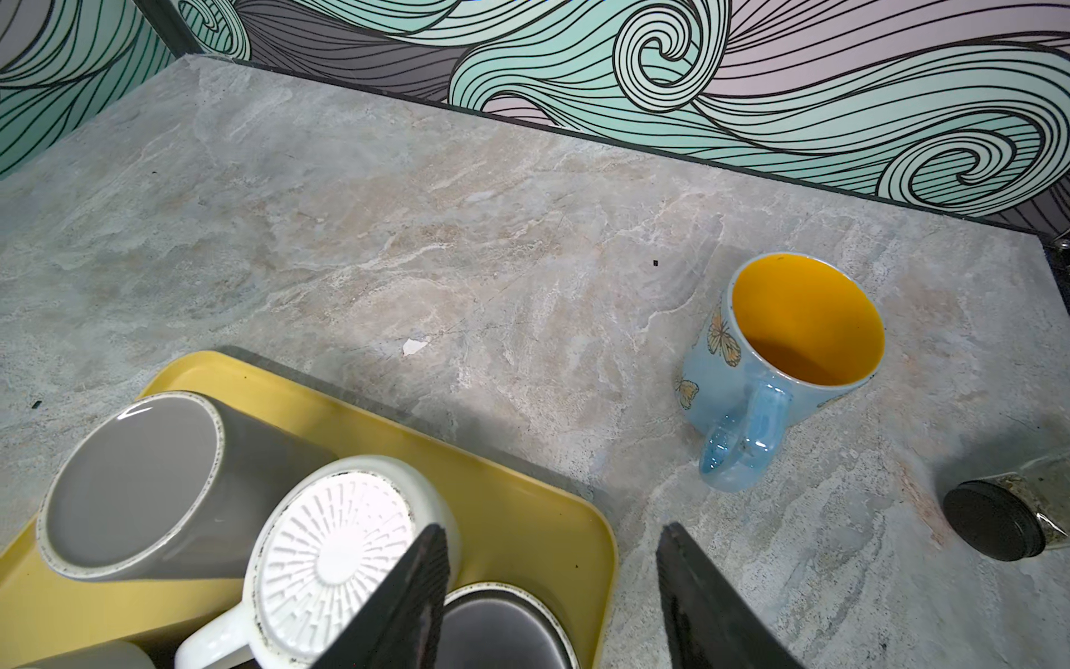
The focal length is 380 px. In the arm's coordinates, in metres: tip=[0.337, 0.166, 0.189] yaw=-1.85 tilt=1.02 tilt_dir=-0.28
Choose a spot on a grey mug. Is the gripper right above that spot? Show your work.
Grey mug: at (165, 493)
Spot straight below the gripper: (544, 564)
Error right in the picture ~ -0.166 m
Error up in the picture ~ 0.024 m
Picture right, in the arm's axes = (cos(yaw), sin(yaw)) = (cos(-1.85), sin(-1.85)) = (-0.276, -0.961)
Picture up, in the arm's axes = (-sin(yaw), cos(yaw)) = (0.961, -0.276)
Move = error right * picture right + error up * picture up = -0.166 * (-0.276, -0.961) + 0.024 * (0.961, -0.276) = (0.069, 0.153) m
Goal = tip + move = (0.337, 0.166) + (0.069, 0.153) = (0.406, 0.319) m
Length of the move = sqrt(0.069**2 + 0.153**2) = 0.168 m
Lined up (within 0.02 m)? 0.168 >= 0.02, so no
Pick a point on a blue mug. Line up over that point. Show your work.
Blue mug: at (789, 344)
Spot straight below the gripper: (544, 564)
Error right in the picture ~ 0.179 m
Error up in the picture ~ 0.127 m
Picture right, in the arm's axes = (cos(yaw), sin(yaw)) = (cos(-1.85), sin(-1.85)) = (-0.276, -0.961)
Picture up, in the arm's axes = (-sin(yaw), cos(yaw)) = (0.961, -0.276)
Move = error right * picture right + error up * picture up = 0.179 * (-0.276, -0.961) + 0.127 * (0.961, -0.276) = (0.073, -0.207) m
Goal = tip + move = (0.337, 0.166) + (0.073, -0.207) = (0.410, -0.041) m
Length of the move = sqrt(0.073**2 + (-0.207)**2) = 0.219 m
Lined up before moving (within 0.02 m)? 0.219 >= 0.02, so no
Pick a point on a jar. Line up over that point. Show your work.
Jar: at (990, 505)
Spot straight below the gripper: (544, 564)
Error right in the picture ~ 0.283 m
Error up in the picture ~ 0.026 m
Picture right, in the arm's axes = (cos(yaw), sin(yaw)) = (cos(-1.85), sin(-1.85)) = (-0.276, -0.961)
Picture up, in the arm's axes = (-sin(yaw), cos(yaw)) = (0.961, -0.276)
Move = error right * picture right + error up * picture up = 0.283 * (-0.276, -0.961) + 0.026 * (0.961, -0.276) = (-0.053, -0.279) m
Goal = tip + move = (0.337, 0.166) + (-0.053, -0.279) = (0.284, -0.113) m
Length of the move = sqrt((-0.053)**2 + (-0.279)**2) = 0.284 m
Lined up before moving (within 0.02 m)? 0.284 >= 0.02, so no
